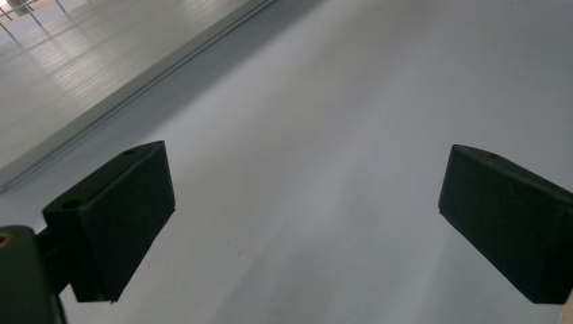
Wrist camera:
(1) Compute the depth of the surface at 81,61 in camera coordinates. (Unit: meters) Reply in plain English.
Solution: Close to 0.234 m.
(2) Depth check: is the surface at 225,257 in front of the surface at 372,19 from the camera's point of view? (yes/no)
Solution: Yes.
(3) How far back from the lens is the surface at 196,172 in meters? Reply in plain English.
Solution: Depth: 0.178 m.
